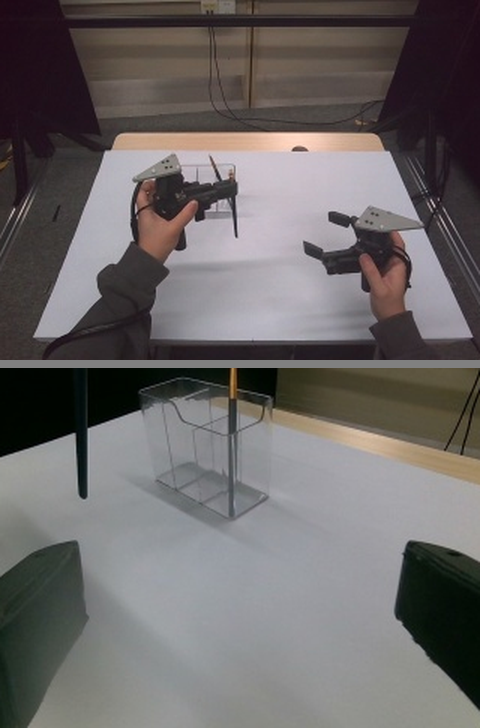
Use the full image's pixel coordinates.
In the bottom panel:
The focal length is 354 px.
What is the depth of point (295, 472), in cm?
39.3
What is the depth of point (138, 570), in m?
0.29
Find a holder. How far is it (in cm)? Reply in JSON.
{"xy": [204, 444], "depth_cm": 30.3}
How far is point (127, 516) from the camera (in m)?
0.35
